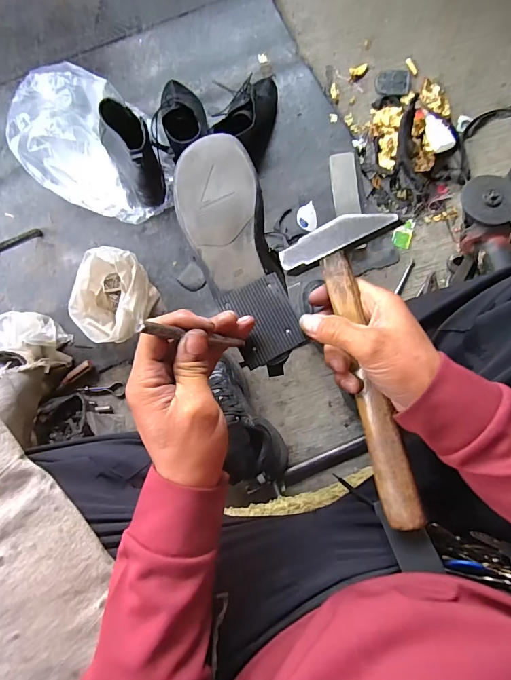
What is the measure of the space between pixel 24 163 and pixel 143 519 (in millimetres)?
660

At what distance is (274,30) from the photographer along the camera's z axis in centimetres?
73.8

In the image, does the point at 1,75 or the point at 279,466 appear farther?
the point at 1,75

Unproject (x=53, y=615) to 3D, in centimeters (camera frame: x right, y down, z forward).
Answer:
(-16.2, 22.2, 31.4)

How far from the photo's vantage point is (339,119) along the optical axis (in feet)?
2.390

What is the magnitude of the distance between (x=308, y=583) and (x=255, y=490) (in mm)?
342

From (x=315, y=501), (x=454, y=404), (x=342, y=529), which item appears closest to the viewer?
(x=454, y=404)

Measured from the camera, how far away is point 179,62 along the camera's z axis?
73.7 centimetres

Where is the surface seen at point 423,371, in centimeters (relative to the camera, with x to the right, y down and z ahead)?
(12.0, 2.3, 28.0)

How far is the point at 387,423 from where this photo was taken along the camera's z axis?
0.316 m

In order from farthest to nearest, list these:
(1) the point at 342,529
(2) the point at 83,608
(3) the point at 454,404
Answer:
1. (1) the point at 342,529
2. (2) the point at 83,608
3. (3) the point at 454,404

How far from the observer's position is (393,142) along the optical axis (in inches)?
27.47

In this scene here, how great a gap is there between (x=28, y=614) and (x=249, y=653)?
0.184 m

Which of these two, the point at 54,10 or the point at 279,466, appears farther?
the point at 54,10

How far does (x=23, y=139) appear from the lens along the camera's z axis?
0.645m

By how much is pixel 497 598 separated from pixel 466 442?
116 millimetres

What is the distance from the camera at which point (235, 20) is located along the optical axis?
735mm

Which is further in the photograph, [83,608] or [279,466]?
[279,466]

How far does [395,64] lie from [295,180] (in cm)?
28.5

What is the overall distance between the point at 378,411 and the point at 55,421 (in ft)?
1.808

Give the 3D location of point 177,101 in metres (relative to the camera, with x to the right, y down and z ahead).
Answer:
(-0.131, -0.400, 0.655)

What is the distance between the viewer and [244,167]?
14.46 inches

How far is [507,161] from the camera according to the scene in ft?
2.319
